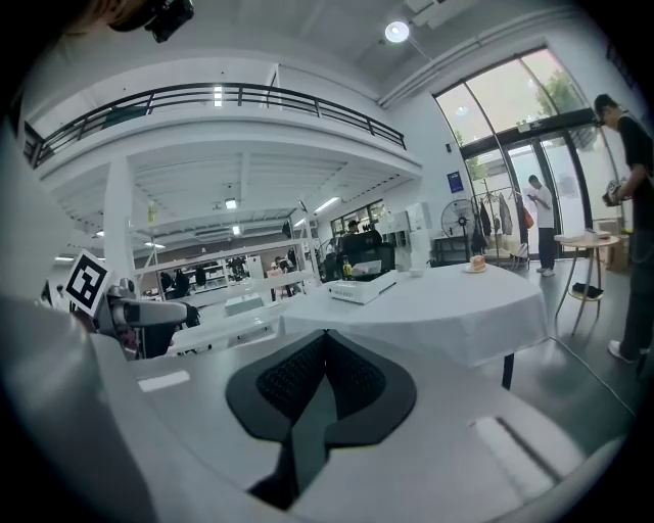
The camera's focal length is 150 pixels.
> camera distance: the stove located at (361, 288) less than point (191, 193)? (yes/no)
Yes
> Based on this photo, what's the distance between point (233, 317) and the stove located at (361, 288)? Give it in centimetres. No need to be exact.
Roughly 179 cm
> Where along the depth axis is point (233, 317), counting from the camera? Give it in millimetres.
Roughly 1684 mm
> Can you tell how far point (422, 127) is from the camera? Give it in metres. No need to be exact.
Roughly 2.77 m
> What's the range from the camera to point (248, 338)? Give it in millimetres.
Roughly 2225 mm
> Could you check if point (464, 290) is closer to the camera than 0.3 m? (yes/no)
No
